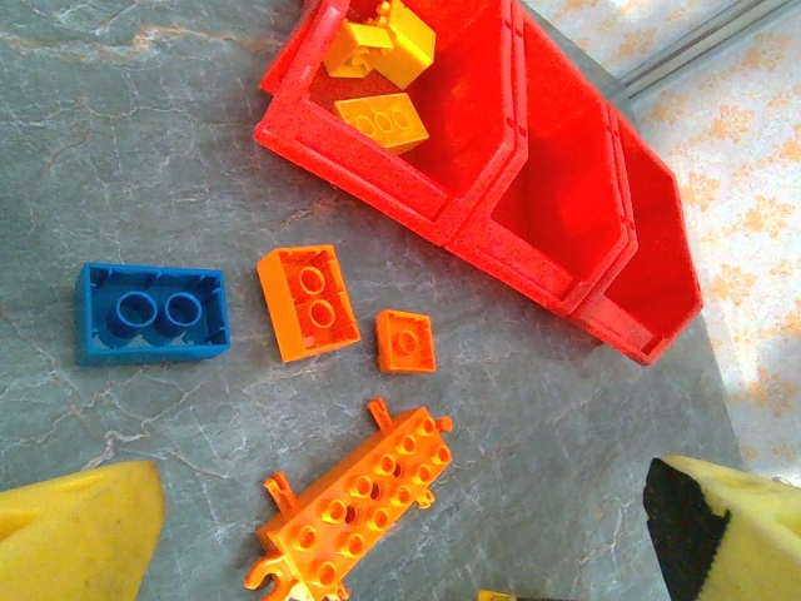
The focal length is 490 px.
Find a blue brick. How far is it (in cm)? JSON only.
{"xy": [140, 313], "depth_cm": 17.7}
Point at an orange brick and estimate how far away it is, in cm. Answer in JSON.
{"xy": [302, 281], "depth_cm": 23.0}
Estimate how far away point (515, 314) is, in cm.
35.7
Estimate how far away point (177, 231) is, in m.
0.212
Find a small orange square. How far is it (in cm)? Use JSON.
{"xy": [404, 332], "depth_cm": 26.4}
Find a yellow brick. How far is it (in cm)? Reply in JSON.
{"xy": [354, 44], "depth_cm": 27.9}
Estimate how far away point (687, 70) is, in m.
0.708
